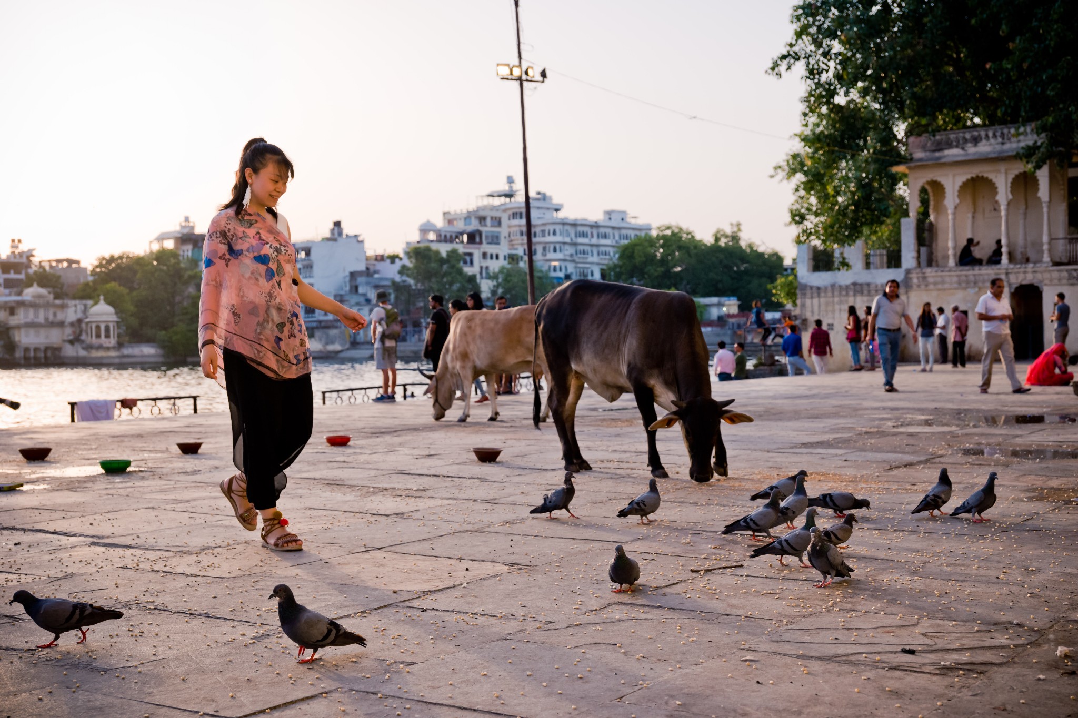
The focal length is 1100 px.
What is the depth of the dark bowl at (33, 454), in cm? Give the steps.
Edges: (18, 450), (51, 450)
Real span ≈ 34.0 cm
Apparent span = 51 - 18 = 33 px
Depth = focal length · real span / apparent span = 1100 · 34.0 / 33 = 1133.3 cm
